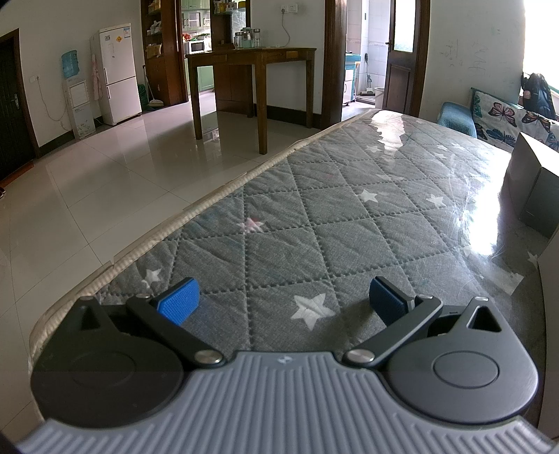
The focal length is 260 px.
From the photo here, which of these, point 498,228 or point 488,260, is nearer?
point 488,260

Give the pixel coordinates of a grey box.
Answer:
(533, 188)

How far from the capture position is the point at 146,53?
10.210 ft

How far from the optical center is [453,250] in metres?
0.183

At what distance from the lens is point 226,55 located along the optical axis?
5.092ft

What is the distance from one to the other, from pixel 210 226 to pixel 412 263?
16.1 cm

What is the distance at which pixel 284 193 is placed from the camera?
0.810ft

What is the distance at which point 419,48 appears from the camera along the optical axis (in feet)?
4.749

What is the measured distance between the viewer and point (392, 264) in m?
0.175

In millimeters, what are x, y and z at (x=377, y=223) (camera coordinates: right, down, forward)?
(77, 4, 212)

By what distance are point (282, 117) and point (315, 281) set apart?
256.2cm

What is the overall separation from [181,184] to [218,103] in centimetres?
177.8

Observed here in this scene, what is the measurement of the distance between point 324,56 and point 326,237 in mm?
2243

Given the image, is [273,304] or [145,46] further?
[145,46]

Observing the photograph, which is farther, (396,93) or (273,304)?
(396,93)

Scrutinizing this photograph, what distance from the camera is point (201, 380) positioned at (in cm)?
4.7

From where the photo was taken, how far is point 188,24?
3.301 meters

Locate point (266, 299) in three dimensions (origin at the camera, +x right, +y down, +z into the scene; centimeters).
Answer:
(-1.2, 5.0, 15.4)
